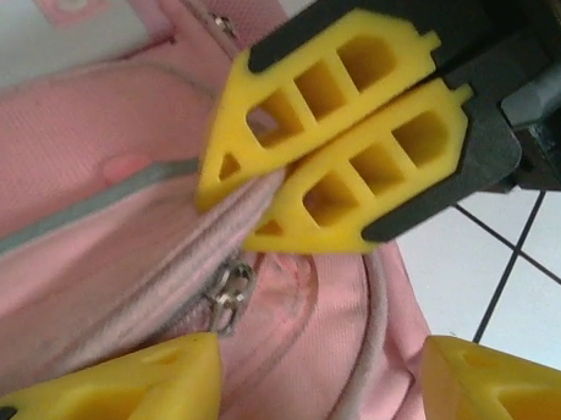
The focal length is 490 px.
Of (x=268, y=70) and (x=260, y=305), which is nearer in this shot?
(x=268, y=70)

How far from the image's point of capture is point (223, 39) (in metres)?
0.206

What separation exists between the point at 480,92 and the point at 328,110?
0.033m

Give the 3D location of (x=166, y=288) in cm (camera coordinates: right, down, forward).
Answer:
(-2.1, 1.5, 9.3)

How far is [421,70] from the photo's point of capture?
0.098 metres

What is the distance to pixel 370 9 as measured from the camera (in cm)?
9.6

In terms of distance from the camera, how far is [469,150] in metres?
0.103

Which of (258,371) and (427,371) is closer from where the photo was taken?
(427,371)

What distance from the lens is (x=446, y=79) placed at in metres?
0.098

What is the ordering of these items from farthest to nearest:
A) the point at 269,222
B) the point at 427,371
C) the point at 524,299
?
the point at 524,299, the point at 269,222, the point at 427,371

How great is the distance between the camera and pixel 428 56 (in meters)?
0.098

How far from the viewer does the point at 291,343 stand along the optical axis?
12.5 cm

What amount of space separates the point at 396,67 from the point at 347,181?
0.027 metres

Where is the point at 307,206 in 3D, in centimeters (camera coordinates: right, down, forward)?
(0.7, -0.1, 11.5)

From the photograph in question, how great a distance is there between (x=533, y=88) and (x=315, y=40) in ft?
0.156

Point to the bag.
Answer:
[71,170]

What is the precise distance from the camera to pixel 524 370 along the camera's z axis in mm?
74

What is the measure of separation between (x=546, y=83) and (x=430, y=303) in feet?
0.633
